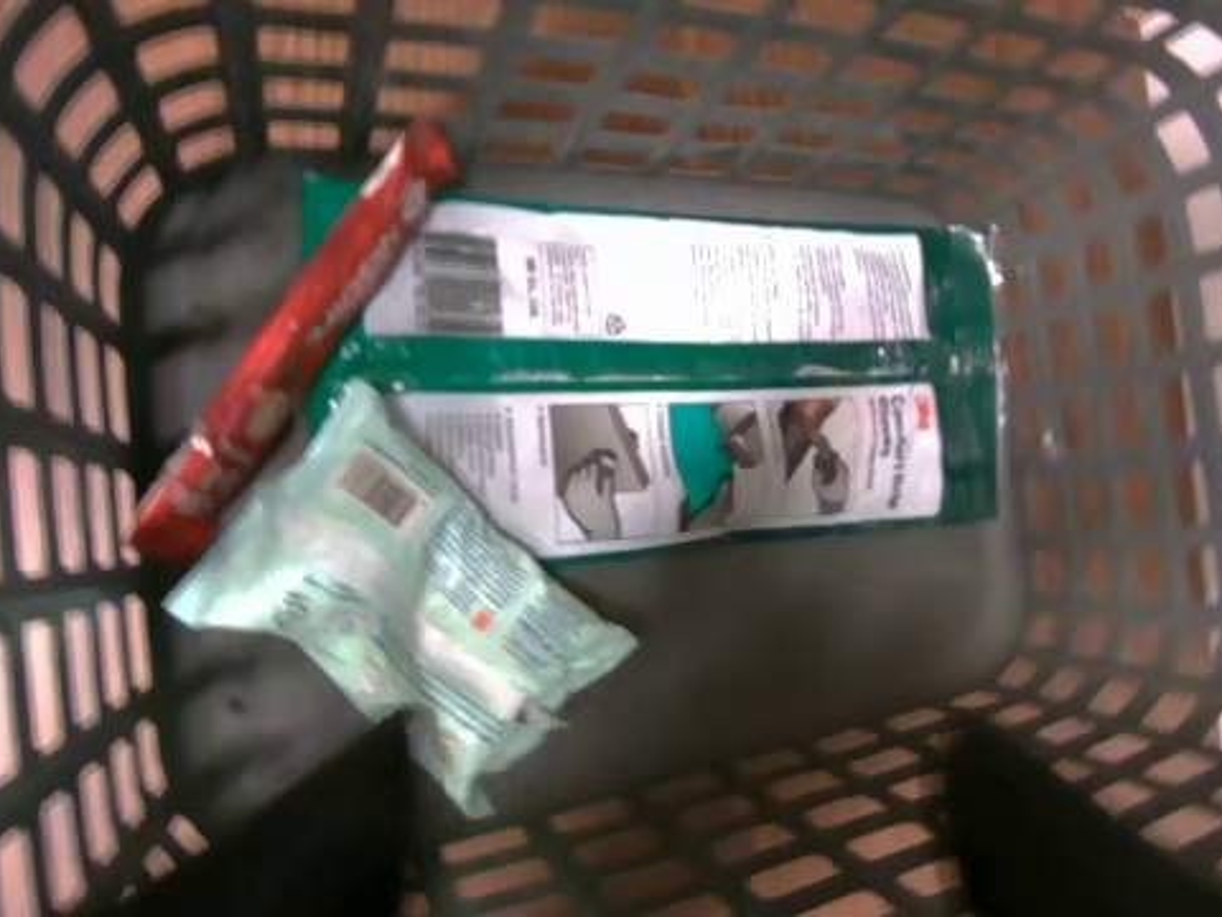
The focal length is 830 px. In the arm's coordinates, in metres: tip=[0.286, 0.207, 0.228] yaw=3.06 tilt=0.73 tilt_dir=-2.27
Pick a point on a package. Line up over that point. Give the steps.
Package: pixel (360, 564)
Where the gripper would land: (400, 626)
Error right in the image ≈ -0.014 m
Error up in the image ≈ 0.019 m
Image right, in the arm's axes = (cos(yaw), sin(yaw)) = (cos(3.06), sin(3.06)) = (-0.997, 0.082)
Image up, in the arm's axes = (-sin(yaw), cos(yaw)) = (-0.082, -0.997)
Move = error right × image right + error up × image up = -0.014 × (-0.997, 0.082) + 0.019 × (-0.082, -0.997) = (0.012, -0.020) m
Target = tip + move = (0.286, 0.207) + (0.012, -0.020) = (0.298, 0.187) m
Length of the move = √(0.012² + (-0.020)²) = 0.023 m
Lined up before moving (within 0.02 m)? 0.023 ≥ 0.02, so no
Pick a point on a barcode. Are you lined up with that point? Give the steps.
Barcode: pixel (456, 258)
Where the gripper would land: (400, 626)
Error right in the image ≈ 0.016 m
Error up in the image ≈ 0.128 m
Image right, in the arm's axes = (cos(yaw), sin(yaw)) = (cos(3.06), sin(3.06)) = (-0.997, 0.082)
Image up, in the arm's axes = (-sin(yaw), cos(yaw)) = (-0.082, -0.997)
Move = error right × image right + error up × image up = 0.016 × (-0.997, 0.082) + 0.128 × (-0.082, -0.997) = (-0.026, -0.126) m
Target = tip + move = (0.286, 0.207) + (-0.026, -0.126) = (0.260, 0.081) m
Length of the move = √((-0.026)² + (-0.126)²) = 0.129 m
Lined up (within 0.02 m)? 0.129 ≥ 0.02, so no
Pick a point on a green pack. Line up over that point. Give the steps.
Green pack: pixel (678, 380)
Where the gripper would land: (400, 626)
Error right in the image ≈ 0.103 m
Error up in the image ≈ 0.092 m
Image right, in the arm's axes = (cos(yaw), sin(yaw)) = (cos(3.06), sin(3.06)) = (-0.997, 0.082)
Image up, in the arm's axes = (-sin(yaw), cos(yaw)) = (-0.082, -0.997)
Move = error right × image right + error up × image up = 0.103 × (-0.997, 0.082) + 0.092 × (-0.082, -0.997) = (-0.110, -0.083) m
Target = tip + move = (0.286, 0.207) + (-0.110, -0.083) = (0.176, 0.124) m
Length of the move = √((-0.110)² + (-0.083)²) = 0.138 m
Lined up before moving (within 0.02 m)? 0.138 ≥ 0.02, so no
